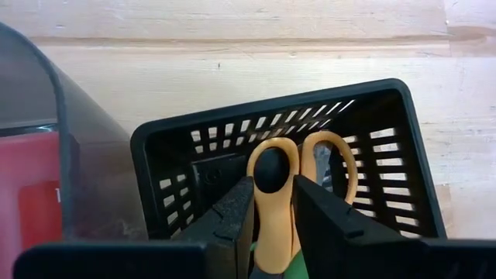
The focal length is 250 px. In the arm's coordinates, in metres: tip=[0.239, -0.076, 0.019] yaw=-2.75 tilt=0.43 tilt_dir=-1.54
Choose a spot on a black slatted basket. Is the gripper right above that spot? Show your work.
Black slatted basket: at (191, 148)
Spot straight below the gripper: (264, 181)
Error right in the picture ≈ -0.035 m
Error up in the picture ≈ 0.017 m
Picture right, in the arm's axes = (cos(yaw), sin(yaw)) = (cos(-2.75), sin(-2.75)) = (-0.924, -0.382)
Picture up, in the arm's axes = (-sin(yaw), cos(yaw)) = (0.382, -0.924)
Move = error right * picture right + error up * picture up = -0.035 * (-0.924, -0.382) + 0.017 * (0.382, -0.924) = (0.039, -0.002) m
New position = tip + move = (0.239, -0.076) + (0.039, -0.002) = (0.278, -0.078) m
Distance to move = sqrt(0.039^2 + (-0.002)^2) = 0.039 m
Lined up (within 0.02 m)? 0.039 >= 0.02, so no
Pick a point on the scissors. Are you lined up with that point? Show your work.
Scissors: at (277, 248)
Spot straight below the gripper: (264, 181)
Error right in the picture ≈ 0.003 m
Error up in the picture ≈ -0.028 m
Picture right, in the arm's axes = (cos(yaw), sin(yaw)) = (cos(-2.75), sin(-2.75)) = (-0.924, -0.382)
Picture up, in the arm's axes = (-sin(yaw), cos(yaw)) = (0.382, -0.924)
Move = error right * picture right + error up * picture up = 0.003 * (-0.924, -0.382) + (-0.028) * (0.382, -0.924) = (-0.013, 0.025) m
New position = tip + move = (0.239, -0.076) + (-0.013, 0.025) = (0.226, -0.051) m
Distance to move = sqrt((-0.013)^2 + 0.025^2) = 0.028 m
Lined up (within 0.02 m)? 0.028 >= 0.02, so no
